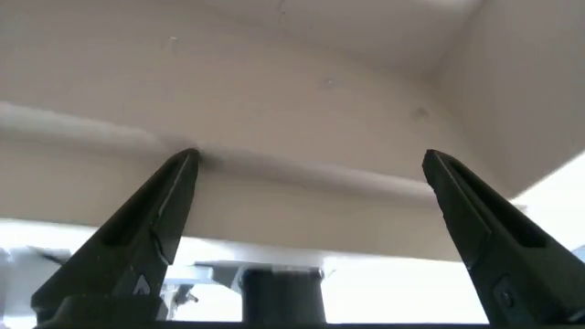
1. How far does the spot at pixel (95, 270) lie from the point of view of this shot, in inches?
It's about 2.9 inches away.
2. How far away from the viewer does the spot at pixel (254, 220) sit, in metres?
Around 0.144 metres.
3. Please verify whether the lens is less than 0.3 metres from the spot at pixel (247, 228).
Yes
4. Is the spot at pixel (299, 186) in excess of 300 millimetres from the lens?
No
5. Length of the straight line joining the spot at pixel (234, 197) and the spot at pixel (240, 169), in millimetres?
Just about 15 millimetres.
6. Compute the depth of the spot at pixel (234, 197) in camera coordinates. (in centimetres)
I'd say 14.9 centimetres.
